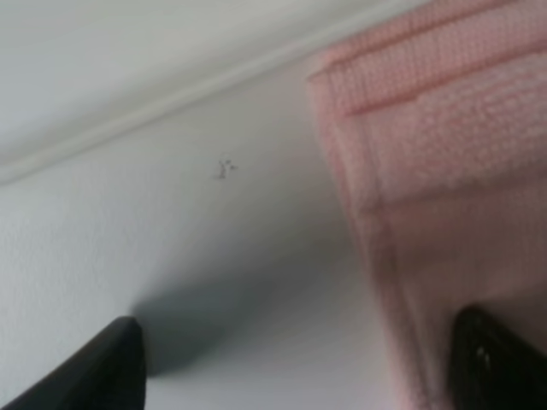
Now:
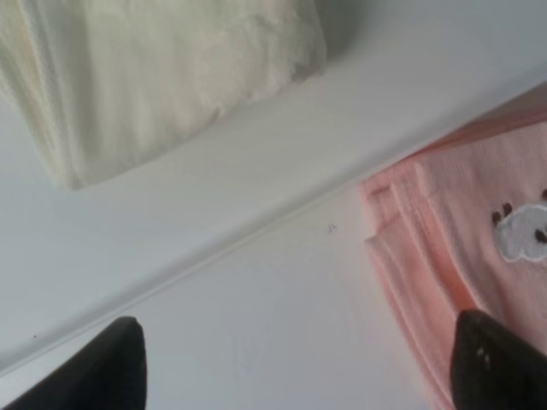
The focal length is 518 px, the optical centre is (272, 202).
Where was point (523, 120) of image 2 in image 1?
out of view
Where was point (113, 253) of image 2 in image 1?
out of view
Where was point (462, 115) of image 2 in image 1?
out of view
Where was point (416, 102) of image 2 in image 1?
out of view
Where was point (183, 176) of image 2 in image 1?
out of view
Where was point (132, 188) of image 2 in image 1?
out of view
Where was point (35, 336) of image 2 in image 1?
out of view
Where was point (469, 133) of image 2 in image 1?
out of view
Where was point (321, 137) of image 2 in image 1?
out of view
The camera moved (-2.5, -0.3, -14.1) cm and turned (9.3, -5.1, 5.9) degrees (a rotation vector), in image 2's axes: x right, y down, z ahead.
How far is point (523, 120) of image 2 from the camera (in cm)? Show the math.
In image 1: out of view, so can't triangulate
Depth ≈ 24.2 cm
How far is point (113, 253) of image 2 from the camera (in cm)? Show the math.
In image 1: out of view, so can't triangulate
Depth ≈ 26.1 cm
